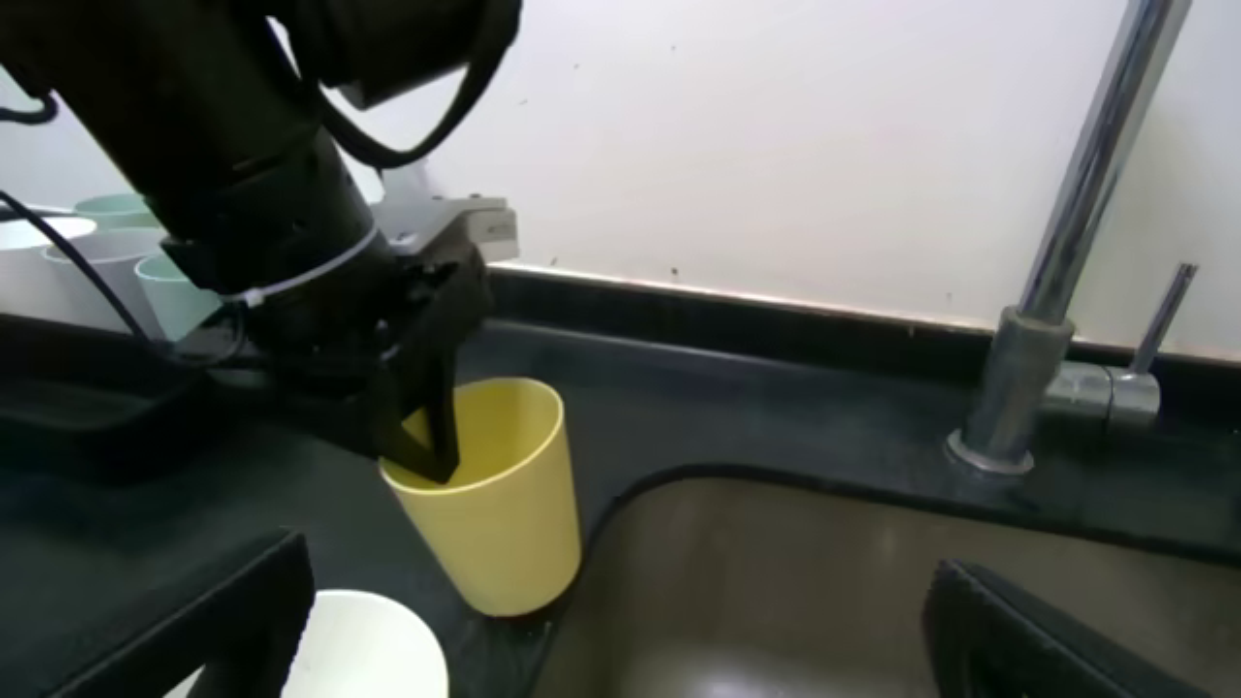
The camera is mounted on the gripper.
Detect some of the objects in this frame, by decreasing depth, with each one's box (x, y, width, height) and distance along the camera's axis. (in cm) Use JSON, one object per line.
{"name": "black tray", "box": [0, 314, 223, 169], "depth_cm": 42.4}
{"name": "metal faucet", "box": [946, 0, 247, 475], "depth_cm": 34.2}
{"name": "brown sink", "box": [533, 479, 708, 219], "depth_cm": 31.8}

